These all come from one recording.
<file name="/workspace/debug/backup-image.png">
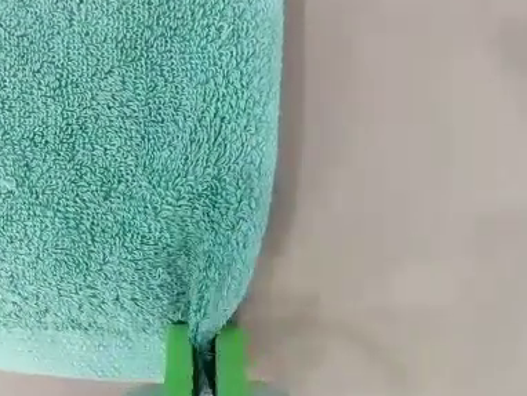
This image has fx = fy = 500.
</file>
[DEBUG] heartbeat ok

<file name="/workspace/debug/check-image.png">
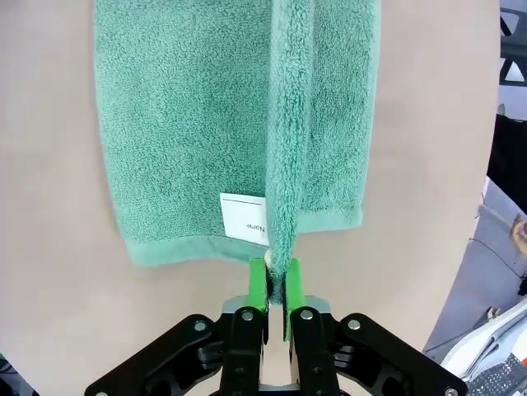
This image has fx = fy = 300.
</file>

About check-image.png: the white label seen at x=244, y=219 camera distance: 21 centimeters
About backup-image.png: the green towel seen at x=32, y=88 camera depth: 13 centimeters
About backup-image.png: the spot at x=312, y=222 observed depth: 15 centimeters
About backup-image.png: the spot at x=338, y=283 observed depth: 15 centimeters
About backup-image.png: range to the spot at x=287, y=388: 16 centimeters
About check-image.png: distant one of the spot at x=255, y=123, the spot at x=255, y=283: the spot at x=255, y=123
